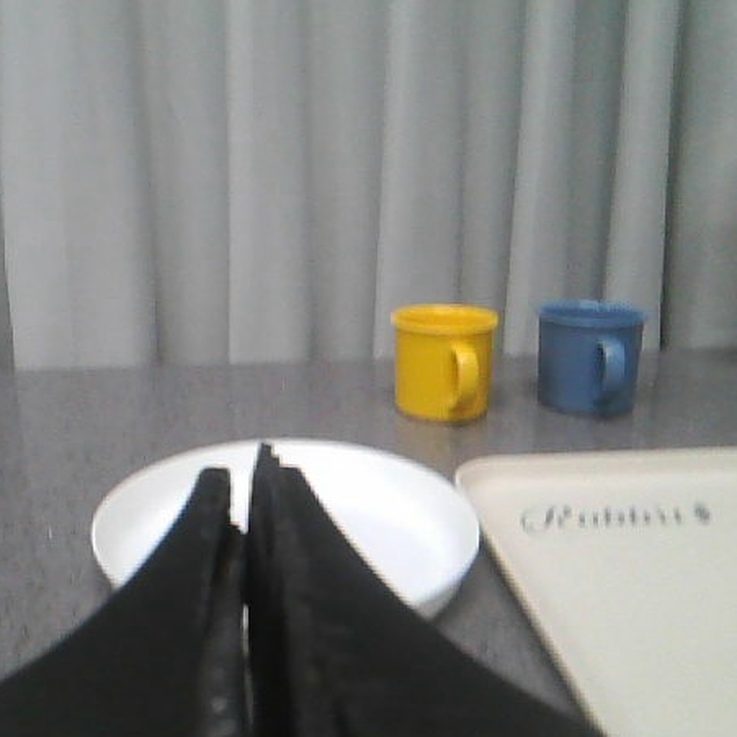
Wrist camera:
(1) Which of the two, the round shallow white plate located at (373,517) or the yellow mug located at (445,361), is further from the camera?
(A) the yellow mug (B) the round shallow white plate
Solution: (A) the yellow mug
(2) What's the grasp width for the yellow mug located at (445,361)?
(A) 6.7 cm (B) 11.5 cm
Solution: (A) 6.7 cm
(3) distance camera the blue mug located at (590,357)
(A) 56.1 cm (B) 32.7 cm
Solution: (A) 56.1 cm
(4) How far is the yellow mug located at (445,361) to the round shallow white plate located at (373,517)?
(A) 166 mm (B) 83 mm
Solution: (A) 166 mm
